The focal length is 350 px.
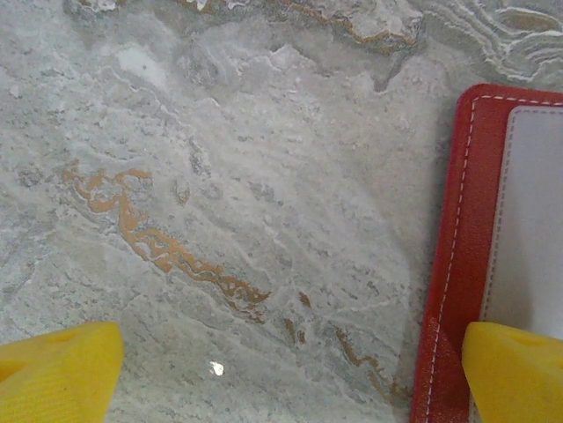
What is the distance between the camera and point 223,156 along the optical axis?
99mm

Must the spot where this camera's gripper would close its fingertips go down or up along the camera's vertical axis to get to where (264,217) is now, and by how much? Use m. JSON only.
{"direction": "up", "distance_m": 0.034}

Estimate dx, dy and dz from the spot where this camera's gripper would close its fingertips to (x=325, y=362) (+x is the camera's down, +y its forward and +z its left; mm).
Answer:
(8, 6, -10)

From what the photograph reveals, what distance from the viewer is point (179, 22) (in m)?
0.098

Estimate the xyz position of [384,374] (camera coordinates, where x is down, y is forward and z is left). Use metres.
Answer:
(0.046, 0.098, -0.028)

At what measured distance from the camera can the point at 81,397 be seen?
3.05 inches

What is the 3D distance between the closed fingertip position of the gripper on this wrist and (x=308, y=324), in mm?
9

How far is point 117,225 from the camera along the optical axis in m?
0.102

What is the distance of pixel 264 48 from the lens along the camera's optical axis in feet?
0.318

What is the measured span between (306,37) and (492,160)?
60mm

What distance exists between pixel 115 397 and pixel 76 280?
0.124ft

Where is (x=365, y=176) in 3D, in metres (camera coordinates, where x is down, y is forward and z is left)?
(-0.010, 0.096, -0.022)

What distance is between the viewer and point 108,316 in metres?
0.104

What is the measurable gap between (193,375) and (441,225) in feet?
0.274

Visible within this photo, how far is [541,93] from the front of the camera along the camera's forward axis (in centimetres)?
8.8

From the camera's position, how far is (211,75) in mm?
98

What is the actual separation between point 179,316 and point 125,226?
31 millimetres

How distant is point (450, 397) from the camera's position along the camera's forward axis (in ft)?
0.312

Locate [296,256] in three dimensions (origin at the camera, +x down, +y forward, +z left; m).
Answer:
(0.012, 0.099, -0.003)

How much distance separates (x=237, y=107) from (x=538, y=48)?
8.3 cm

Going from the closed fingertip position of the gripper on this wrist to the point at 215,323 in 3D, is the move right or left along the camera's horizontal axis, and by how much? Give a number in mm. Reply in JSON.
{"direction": "left", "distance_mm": 22}

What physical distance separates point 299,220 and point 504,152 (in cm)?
5.7
